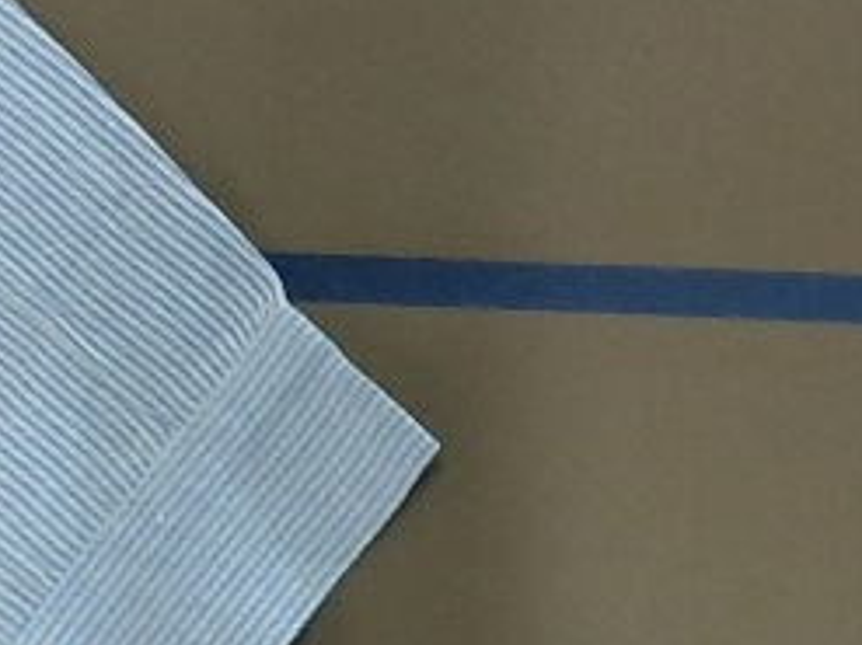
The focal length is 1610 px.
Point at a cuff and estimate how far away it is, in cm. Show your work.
Location: (200, 580)
Edge pixels: (127, 507), (291, 636)
Apparent size = √((291 - 127)² + (636 - 507)²) = 209 px
Physical size ≈ 4.3 cm
Distance = focal length × physical size / apparent size = 1610 × 4.3 / 209 = 33.1 cm
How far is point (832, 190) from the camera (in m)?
0.323
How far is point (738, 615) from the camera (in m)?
0.328
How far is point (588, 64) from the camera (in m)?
0.325
